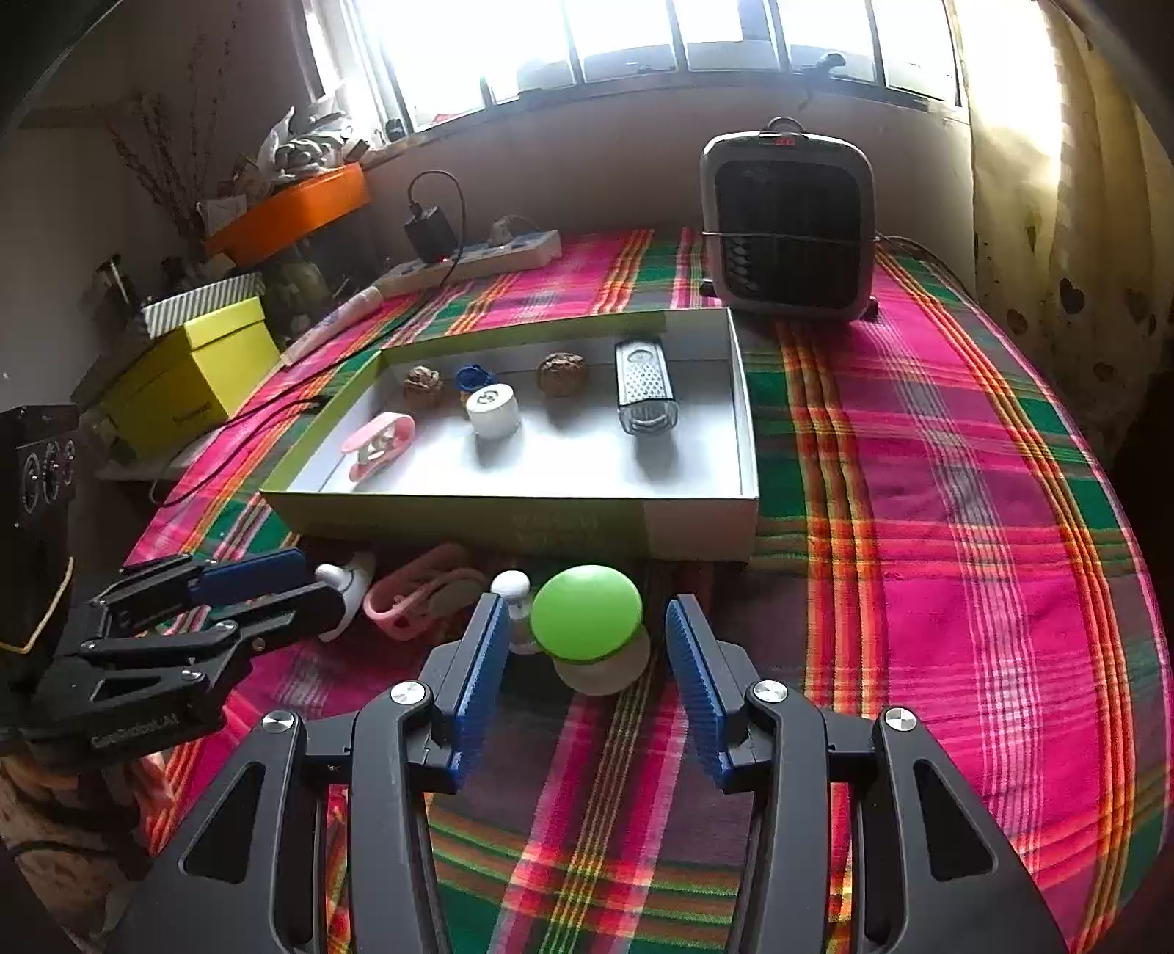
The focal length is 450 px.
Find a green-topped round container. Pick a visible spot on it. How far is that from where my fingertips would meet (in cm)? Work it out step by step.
Where the fingertips would meet: at (586, 617), depth ≈ 12.9 cm
Green-topped round container: at (588, 610), depth ≈ 12.9 cm
Ahead = object depth − fingertip depth = 12.9 − 12.9 = 0.0 cm
Right of the fingertips ≈ 0.1 cm
Down from the fingertips ≈ -0.2 cm
Distance = √(ahead² + right² + down²) = √(0.0² + 0.1² + (-0.2)²) = 0.2 cm
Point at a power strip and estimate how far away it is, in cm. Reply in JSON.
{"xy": [536, 249], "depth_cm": 44.1}
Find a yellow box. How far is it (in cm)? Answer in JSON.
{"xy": [205, 365], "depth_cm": 35.8}
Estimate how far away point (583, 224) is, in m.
0.56
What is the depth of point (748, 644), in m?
0.14
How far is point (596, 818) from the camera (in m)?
0.11
